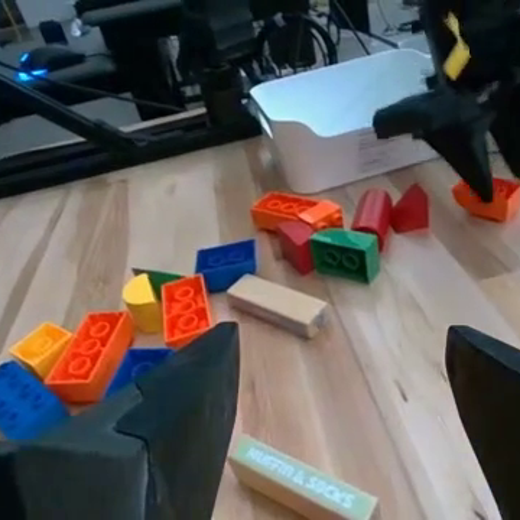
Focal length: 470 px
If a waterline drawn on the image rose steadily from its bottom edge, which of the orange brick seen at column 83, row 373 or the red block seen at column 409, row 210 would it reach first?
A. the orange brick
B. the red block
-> A
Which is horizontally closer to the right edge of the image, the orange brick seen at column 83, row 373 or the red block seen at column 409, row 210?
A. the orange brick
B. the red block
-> B
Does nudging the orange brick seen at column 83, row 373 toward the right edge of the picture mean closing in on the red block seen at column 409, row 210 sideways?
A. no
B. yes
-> B
